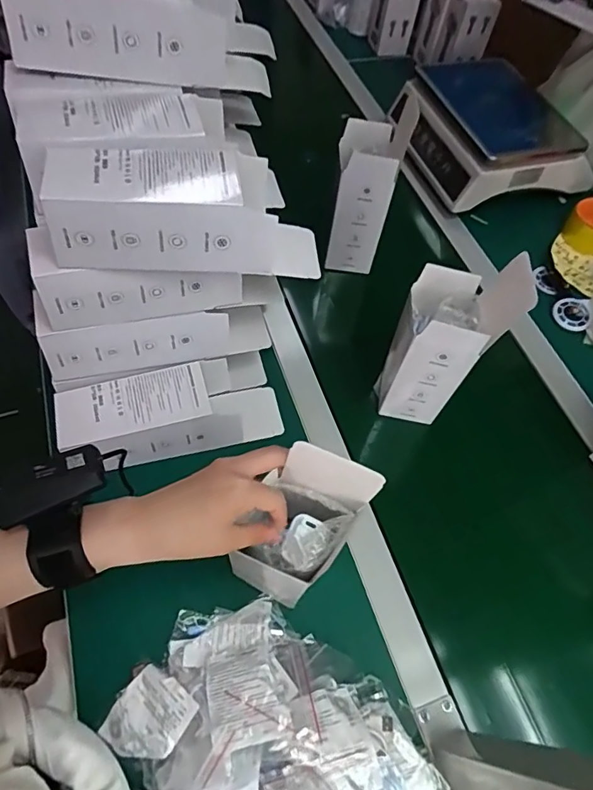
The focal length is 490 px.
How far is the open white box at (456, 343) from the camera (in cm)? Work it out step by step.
Endpoints: (526, 252), (381, 415)
Actual size ≈ 25.1 cm
Size in the image = √((526 − 381)² + (415 − 252)²) = 218 px
Depth = focal length × actual size ÷ size in the image = 490 × 25.1 ÷ 218 = 56.4 cm
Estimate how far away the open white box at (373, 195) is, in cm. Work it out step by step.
Endpoints: (411, 93), (353, 273)
Actual size ≈ 26.6 cm
Size in the image = √((411 − 353)² + (273 − 93)²) = 189 px
Depth = focal length × actual size ÷ size in the image = 490 × 26.6 ÷ 189 = 69.0 cm
